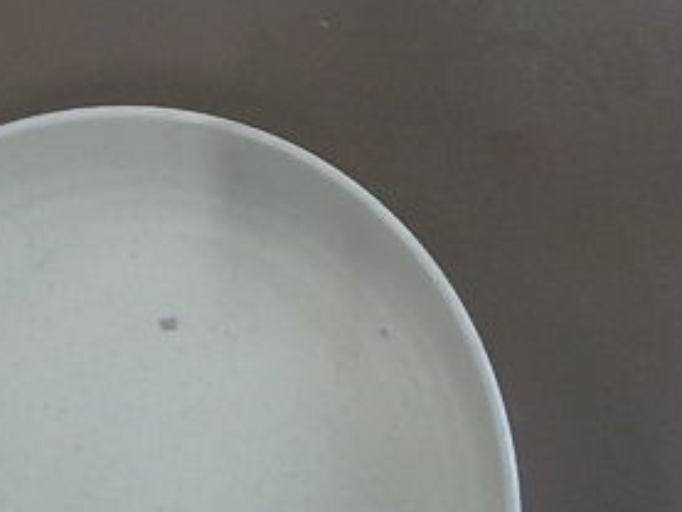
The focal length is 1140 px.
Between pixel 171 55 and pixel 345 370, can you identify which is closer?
pixel 345 370

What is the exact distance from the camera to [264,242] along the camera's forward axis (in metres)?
0.295

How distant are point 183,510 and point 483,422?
0.264ft

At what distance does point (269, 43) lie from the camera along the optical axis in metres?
0.307

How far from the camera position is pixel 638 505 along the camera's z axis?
0.272 m

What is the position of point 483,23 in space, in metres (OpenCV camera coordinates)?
(0.037, -0.061, 0.294)

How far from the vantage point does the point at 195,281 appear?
0.301 metres

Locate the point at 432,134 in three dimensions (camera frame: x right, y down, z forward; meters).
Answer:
(0.023, -0.031, 0.294)

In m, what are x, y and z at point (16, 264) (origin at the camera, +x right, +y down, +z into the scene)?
(-0.081, 0.001, 0.307)

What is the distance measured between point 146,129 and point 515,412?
0.115 meters

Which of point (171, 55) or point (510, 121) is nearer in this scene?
point (510, 121)

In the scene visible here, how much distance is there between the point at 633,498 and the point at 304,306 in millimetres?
93

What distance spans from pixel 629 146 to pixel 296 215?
86 millimetres

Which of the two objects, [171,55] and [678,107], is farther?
[171,55]

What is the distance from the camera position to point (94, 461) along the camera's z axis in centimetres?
30.1

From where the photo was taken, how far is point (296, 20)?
306 millimetres

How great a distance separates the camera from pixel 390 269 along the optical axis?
272 millimetres

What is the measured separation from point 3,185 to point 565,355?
0.145 m

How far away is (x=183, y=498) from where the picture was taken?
294 mm

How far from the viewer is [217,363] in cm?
29.7

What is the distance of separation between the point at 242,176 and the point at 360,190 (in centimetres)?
3.4
